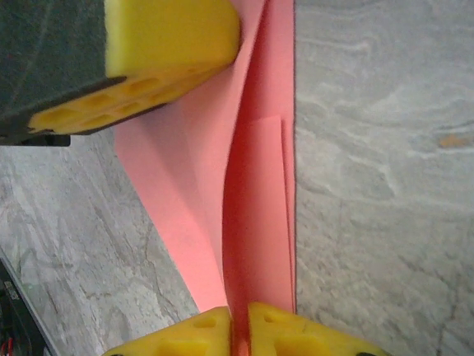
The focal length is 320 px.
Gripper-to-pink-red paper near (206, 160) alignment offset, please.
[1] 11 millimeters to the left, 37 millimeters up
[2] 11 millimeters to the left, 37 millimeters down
1
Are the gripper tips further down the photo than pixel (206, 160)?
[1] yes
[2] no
1
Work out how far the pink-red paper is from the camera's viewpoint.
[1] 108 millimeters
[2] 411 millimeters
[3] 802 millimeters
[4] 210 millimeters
1
